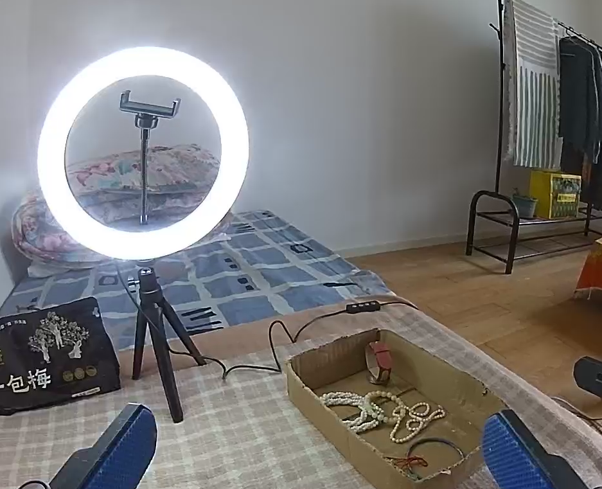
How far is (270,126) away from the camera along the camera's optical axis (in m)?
1.725

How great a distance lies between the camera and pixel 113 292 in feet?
3.022

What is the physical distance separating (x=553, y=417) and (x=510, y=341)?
885 mm

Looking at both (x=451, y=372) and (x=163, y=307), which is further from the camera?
(x=163, y=307)

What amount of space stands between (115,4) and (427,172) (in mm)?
1770

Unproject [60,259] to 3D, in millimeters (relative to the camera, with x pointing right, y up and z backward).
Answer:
(-739, -24, -1056)

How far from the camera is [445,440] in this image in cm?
39.6

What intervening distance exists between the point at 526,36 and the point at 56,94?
2240mm

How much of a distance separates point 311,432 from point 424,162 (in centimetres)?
188.1

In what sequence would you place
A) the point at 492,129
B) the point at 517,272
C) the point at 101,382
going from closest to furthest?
the point at 101,382 < the point at 517,272 < the point at 492,129

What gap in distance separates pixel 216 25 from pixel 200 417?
1583 mm

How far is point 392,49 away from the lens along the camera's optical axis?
181.6cm

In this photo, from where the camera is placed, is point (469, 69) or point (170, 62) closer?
point (170, 62)

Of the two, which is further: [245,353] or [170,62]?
[245,353]

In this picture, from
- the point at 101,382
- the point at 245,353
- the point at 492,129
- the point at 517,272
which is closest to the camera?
the point at 101,382

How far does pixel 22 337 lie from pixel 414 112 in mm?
1979

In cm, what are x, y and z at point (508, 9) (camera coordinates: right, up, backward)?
(104.1, 126.6, -158.9)

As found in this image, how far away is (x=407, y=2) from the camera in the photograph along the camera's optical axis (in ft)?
5.783

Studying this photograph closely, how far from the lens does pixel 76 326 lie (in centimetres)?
49.3

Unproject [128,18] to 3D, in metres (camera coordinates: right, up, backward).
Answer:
(-0.713, 0.964, -1.349)

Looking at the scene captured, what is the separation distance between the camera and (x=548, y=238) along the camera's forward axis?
7.653 ft

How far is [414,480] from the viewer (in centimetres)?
29.0

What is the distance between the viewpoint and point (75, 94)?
0.369 meters
